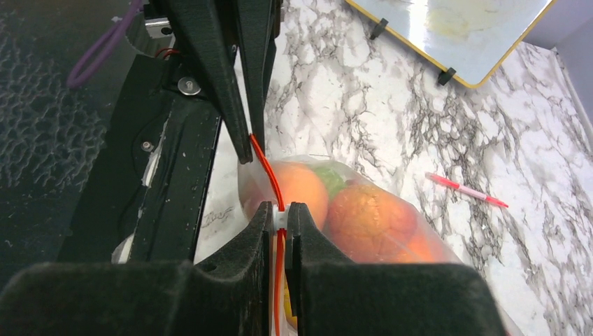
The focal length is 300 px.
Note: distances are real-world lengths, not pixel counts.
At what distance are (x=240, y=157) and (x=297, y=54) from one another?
0.375 metres

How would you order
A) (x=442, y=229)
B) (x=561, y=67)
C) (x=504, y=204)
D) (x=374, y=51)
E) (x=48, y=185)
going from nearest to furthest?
(x=48, y=185), (x=442, y=229), (x=504, y=204), (x=374, y=51), (x=561, y=67)

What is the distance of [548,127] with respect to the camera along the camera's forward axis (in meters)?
0.584

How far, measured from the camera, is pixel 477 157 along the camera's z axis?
49.9 centimetres

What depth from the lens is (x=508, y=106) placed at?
0.577m

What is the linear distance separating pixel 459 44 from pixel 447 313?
0.596 meters

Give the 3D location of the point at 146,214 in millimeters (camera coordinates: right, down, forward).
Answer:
(-167, 49, 330)

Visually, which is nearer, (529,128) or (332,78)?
(332,78)

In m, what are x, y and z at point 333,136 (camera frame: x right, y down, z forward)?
(0.051, -0.048, 0.439)

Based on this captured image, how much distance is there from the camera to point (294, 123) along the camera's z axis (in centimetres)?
43.1

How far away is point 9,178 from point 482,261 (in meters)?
0.579

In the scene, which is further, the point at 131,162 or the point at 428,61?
the point at 428,61

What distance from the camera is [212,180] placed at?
367 mm

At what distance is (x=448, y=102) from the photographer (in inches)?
21.01

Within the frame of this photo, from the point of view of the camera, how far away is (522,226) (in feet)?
1.533

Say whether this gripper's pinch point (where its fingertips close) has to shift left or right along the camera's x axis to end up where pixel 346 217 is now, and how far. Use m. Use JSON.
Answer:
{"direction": "right", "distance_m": 0.042}

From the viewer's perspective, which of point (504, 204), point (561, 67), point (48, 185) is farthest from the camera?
point (561, 67)

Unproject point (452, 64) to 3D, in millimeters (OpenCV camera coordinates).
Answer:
(269, -184, 525)

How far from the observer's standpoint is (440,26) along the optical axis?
20.27 inches

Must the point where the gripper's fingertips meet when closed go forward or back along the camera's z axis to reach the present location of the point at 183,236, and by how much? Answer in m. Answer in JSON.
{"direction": "forward", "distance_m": 0.183}

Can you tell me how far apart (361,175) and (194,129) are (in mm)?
231

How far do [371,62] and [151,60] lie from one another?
0.347m

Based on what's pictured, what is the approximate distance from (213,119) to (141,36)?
16.0 cm

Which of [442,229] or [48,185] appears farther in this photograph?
[442,229]

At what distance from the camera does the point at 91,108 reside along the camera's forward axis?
35.9cm

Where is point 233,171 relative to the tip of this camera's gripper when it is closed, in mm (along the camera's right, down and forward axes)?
(-74, -17, 230)

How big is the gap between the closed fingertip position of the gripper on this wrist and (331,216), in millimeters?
84
